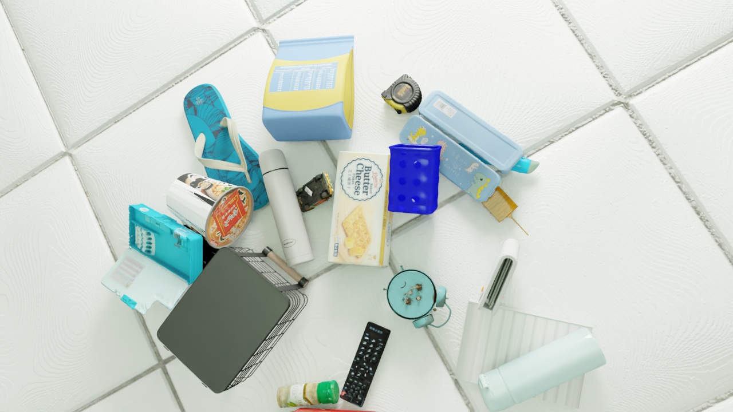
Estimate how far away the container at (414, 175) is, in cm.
92.7
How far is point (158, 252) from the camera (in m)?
0.956
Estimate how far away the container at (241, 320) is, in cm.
95.7
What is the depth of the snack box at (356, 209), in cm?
96.8
